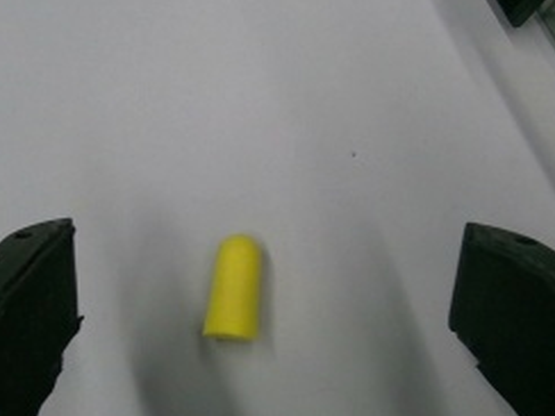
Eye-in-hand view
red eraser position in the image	Not in the image
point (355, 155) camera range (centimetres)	13.4
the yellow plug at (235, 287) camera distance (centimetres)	11.2
